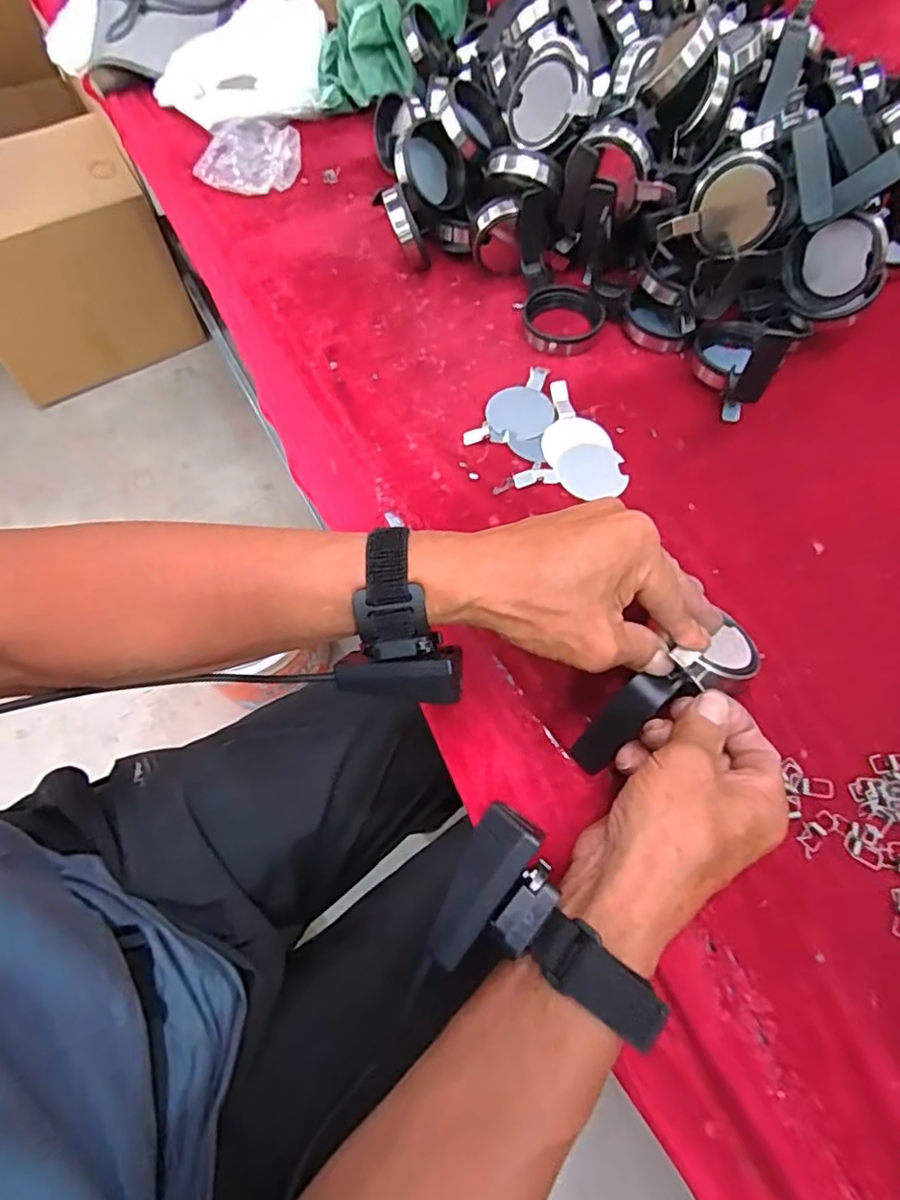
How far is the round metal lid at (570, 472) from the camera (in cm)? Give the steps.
Endpoints: (511, 480), (629, 480)
Actual size ≈ 9.1 cm
Size in pixels = 629 − 511 = 118 px
Focal length ≈ 610 px
Distance = focal length × actual size ÷ size in pixels = 610 × 9.1 ÷ 118 = 47.0 cm
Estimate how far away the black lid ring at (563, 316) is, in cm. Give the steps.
Endpoints: (521, 318), (606, 318)
Actual size ≈ 7.7 cm
Size in pixels = 606 − 521 = 85 px
Distance = focal length × actual size ÷ size in pixels = 610 × 7.7 ÷ 85 = 55.3 cm
